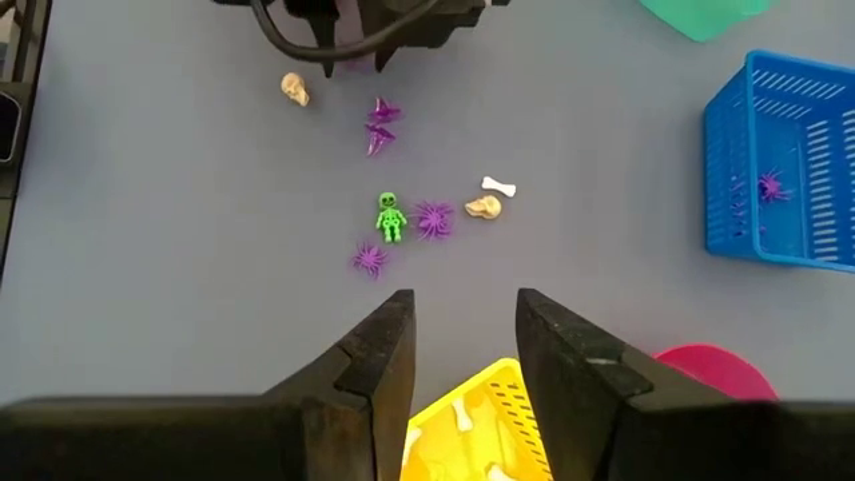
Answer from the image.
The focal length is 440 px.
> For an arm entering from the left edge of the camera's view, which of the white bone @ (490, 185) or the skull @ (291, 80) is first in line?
The skull.
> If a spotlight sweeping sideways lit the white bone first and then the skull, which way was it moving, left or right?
Left.
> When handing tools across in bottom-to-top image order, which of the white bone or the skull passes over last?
The skull.
